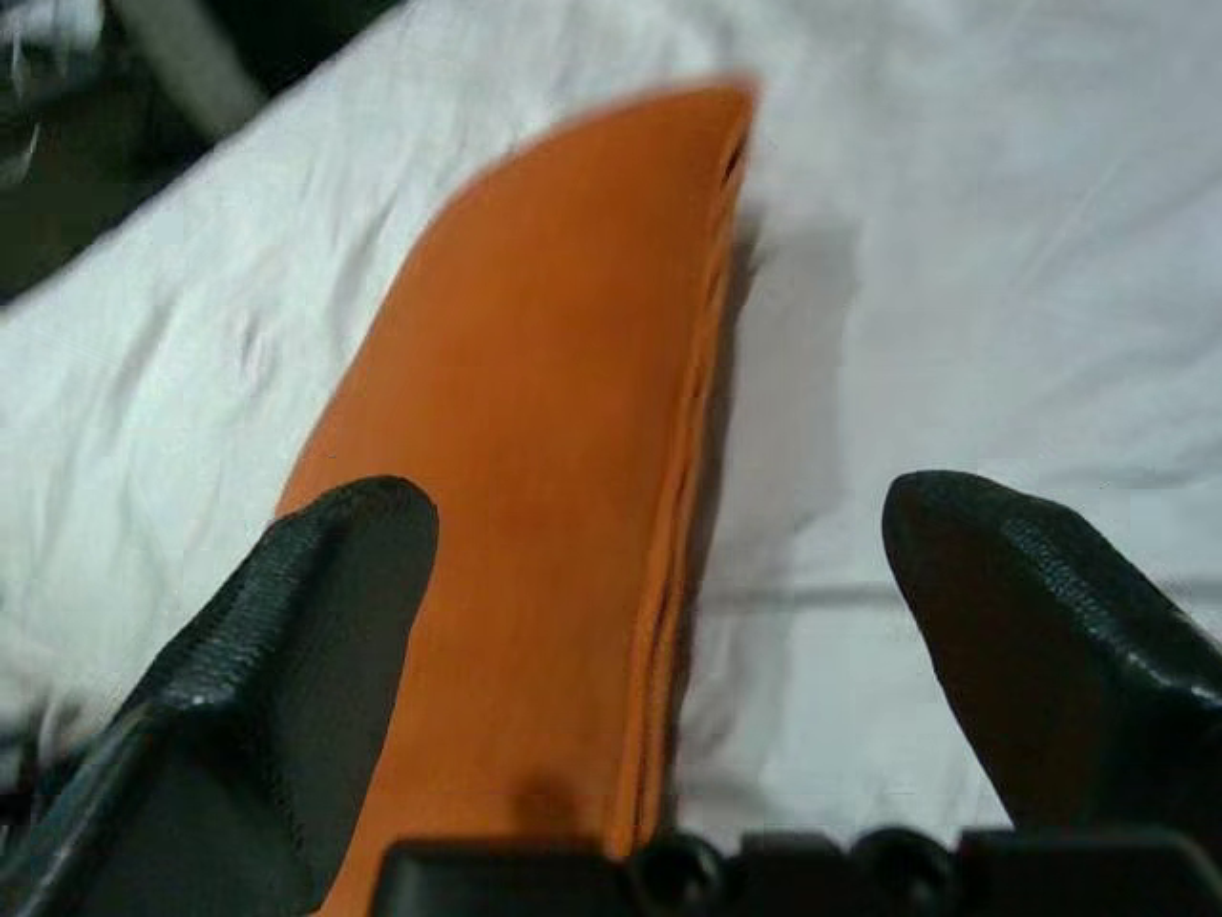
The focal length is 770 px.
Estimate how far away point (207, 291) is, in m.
0.642
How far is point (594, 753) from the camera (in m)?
0.222
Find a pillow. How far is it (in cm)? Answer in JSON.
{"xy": [527, 377], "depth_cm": 28.1}
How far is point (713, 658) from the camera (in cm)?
26.4
